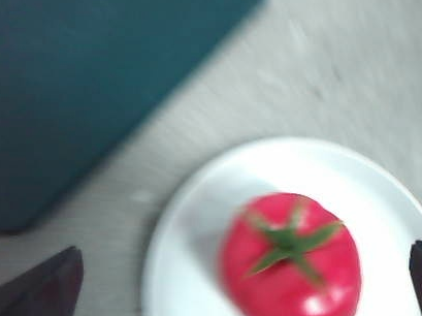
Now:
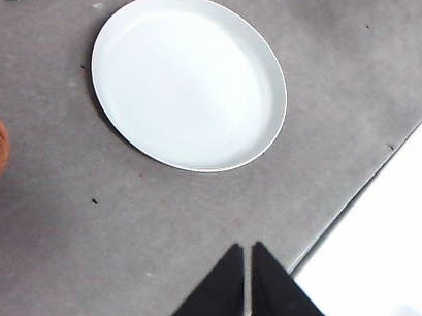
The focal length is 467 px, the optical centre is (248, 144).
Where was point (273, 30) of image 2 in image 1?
[397, 140]
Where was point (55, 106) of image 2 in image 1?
out of view
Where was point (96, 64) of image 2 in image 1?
[152, 312]
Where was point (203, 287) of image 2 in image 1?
on the gripper
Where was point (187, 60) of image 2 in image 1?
hidden
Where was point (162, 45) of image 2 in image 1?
hidden
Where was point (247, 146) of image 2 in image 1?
out of view
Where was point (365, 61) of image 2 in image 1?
out of view
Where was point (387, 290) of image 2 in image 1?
out of view
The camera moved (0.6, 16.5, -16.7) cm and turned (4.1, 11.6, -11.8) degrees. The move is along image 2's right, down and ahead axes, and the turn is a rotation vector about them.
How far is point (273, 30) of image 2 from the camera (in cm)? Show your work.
In image 1: (397, 140)
Lens distortion: small
Without the rotation = (397, 140) rotated by (-4.1, -11.6, 11.8) degrees = (293, 193)
Disparity in y = 193 - 30 = 163 px
Pixels from centre = 193 - 144 = 49 px
Depth = (focal length * move down - pixels from centre * move ahead) / disparity = (467 * 16.5 - 49 * (-16.7)) / 163 = (7705.5 - (-818.3)) / 163 = 8523.8 / 163 = 52.3 cm
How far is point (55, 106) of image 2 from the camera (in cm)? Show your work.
In image 1: out of view, so can't triangulate
Depth ≈ 39.3 cm
